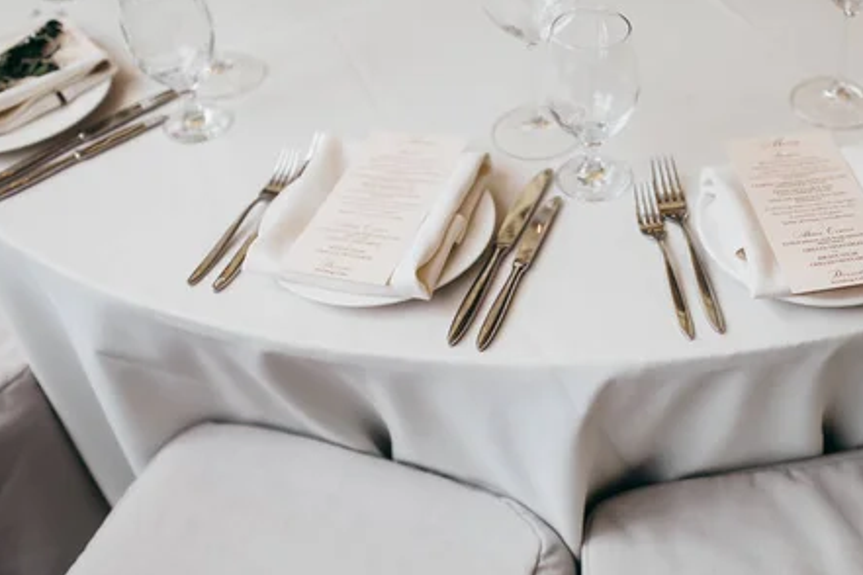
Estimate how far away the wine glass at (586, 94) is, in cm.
89.3
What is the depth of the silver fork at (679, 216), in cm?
87.6
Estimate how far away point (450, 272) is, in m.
0.85
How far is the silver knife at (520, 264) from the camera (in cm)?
84.1
